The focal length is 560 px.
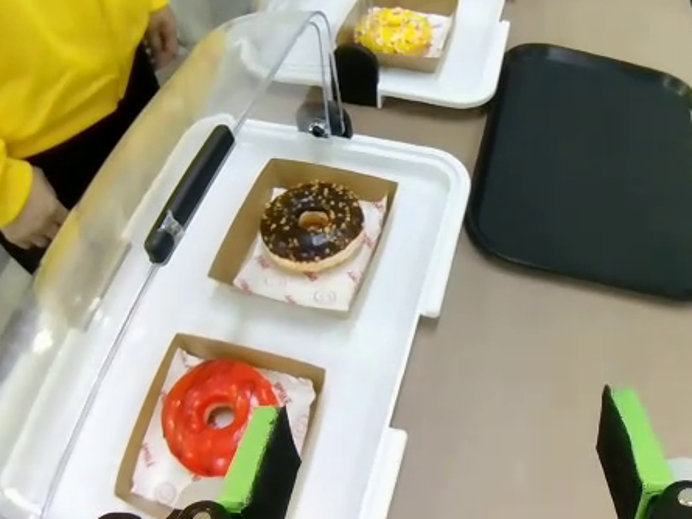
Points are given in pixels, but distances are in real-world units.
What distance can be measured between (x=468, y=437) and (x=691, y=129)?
46.2cm

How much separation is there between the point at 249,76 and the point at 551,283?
12.19 inches

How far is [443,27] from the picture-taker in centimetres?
68.4

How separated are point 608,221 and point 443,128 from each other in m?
0.204

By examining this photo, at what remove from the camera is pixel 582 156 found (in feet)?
1.841

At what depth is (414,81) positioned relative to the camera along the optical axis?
2.080 feet

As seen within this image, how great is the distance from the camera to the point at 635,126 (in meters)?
0.581

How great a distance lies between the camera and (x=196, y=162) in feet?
1.016

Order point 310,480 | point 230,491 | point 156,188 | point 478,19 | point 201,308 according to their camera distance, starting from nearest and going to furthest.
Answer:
point 230,491, point 156,188, point 310,480, point 201,308, point 478,19

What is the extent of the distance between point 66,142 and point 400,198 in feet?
1.462

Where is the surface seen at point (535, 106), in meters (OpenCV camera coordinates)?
(0.217, -0.177, 0.607)

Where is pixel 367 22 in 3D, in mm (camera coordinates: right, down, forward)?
(23, -295, 660)

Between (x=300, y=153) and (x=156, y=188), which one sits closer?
(x=156, y=188)

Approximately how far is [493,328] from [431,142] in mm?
225

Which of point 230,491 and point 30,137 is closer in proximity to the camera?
point 230,491

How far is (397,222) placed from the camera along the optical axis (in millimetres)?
525

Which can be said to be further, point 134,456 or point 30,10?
point 30,10

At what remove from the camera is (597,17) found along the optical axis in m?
0.707

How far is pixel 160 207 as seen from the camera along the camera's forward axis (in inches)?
12.00

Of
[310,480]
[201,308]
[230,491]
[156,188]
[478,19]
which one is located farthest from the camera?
[478,19]

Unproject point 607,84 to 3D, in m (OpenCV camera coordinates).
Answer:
(0.321, -0.218, 0.624)

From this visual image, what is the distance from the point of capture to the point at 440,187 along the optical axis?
1.762 feet

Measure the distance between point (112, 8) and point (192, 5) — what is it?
2.542 feet
